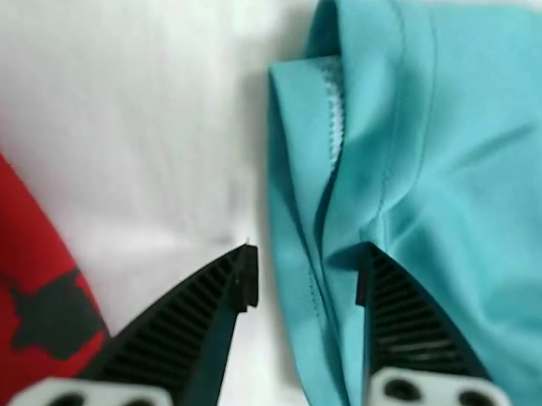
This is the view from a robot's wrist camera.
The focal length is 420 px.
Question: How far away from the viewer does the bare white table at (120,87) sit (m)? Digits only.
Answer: 0.108

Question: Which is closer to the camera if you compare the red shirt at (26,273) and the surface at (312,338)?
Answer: red shirt at (26,273)

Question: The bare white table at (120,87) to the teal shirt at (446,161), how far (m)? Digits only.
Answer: 0.090

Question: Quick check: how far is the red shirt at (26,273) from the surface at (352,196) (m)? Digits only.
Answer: 0.091

